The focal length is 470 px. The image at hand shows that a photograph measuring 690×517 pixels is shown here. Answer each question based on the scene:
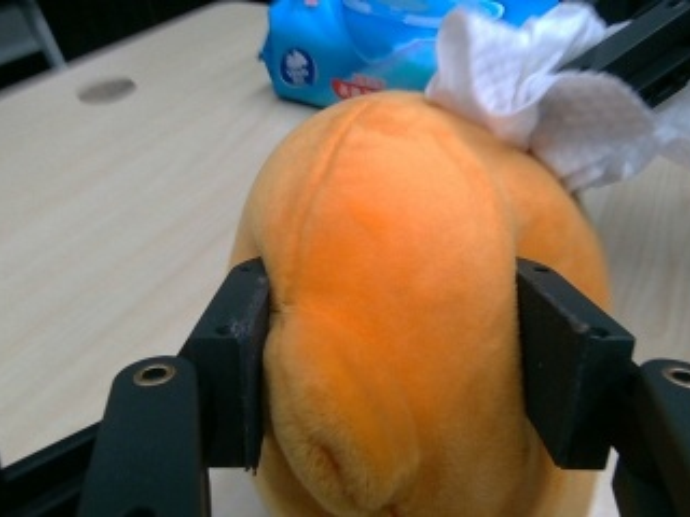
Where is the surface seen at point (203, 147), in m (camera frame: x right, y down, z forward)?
(-0.102, -0.080, 0.337)

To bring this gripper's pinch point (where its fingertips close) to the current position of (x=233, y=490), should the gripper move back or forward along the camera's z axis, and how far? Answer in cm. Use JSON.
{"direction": "forward", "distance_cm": 5.4}

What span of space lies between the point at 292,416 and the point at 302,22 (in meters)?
0.321

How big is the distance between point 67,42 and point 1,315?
1916 millimetres

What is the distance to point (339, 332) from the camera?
0.080 metres

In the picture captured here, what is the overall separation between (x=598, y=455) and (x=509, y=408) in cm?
1.5

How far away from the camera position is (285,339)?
0.080m

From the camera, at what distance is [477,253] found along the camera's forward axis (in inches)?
3.27

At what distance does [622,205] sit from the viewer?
0.264m

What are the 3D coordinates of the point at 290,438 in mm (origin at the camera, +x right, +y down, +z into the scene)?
(-9, 29, 76)

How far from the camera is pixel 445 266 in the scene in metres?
0.082

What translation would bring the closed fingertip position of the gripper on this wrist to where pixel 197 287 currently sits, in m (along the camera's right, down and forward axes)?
(-0.085, 0.007, 0.125)

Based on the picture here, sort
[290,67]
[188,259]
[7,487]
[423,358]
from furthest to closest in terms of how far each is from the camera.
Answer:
1. [290,67]
2. [188,259]
3. [423,358]
4. [7,487]

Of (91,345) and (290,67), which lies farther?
(290,67)

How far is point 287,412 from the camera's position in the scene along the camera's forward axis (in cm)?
7.6

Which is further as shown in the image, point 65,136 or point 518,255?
point 65,136

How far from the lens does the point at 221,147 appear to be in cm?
33.5

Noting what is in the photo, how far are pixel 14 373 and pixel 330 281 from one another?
7.78 inches

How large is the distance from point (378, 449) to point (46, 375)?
0.192 m

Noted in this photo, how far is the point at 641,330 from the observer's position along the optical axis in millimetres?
204

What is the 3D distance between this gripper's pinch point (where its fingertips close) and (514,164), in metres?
0.045

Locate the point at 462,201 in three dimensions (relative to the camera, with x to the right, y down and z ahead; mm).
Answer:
(21, -10, 85)

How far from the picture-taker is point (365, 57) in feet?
1.028

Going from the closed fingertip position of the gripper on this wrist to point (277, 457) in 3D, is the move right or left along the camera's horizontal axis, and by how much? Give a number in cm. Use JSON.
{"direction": "left", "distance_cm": 2.2}

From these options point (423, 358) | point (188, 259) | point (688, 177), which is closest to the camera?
point (423, 358)

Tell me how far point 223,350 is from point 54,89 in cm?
46.5

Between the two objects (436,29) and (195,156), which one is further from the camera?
(195,156)
